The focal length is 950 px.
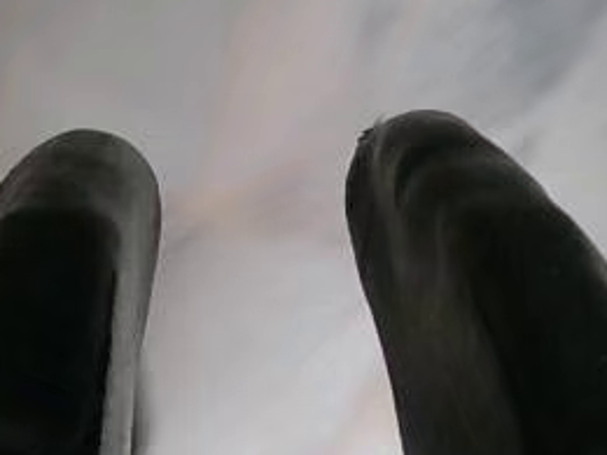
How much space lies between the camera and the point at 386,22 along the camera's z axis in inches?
24.45

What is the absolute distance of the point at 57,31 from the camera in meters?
0.594

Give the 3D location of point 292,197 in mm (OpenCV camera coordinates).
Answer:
(-8, -19, 613)

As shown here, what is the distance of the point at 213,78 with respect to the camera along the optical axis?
0.606m

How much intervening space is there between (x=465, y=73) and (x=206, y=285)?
0.724ft

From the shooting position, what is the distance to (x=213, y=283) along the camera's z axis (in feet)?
1.995

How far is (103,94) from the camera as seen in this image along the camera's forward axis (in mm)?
597

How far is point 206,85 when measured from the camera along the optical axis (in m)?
0.606

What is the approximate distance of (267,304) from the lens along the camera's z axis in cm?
61.2

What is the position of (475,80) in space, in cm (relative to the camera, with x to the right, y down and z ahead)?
(11.2, -9.7, 63.0)

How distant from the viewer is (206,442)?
0.610 meters

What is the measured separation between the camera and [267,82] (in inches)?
24.04

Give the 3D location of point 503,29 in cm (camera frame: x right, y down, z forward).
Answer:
(13.1, -13.1, 63.6)
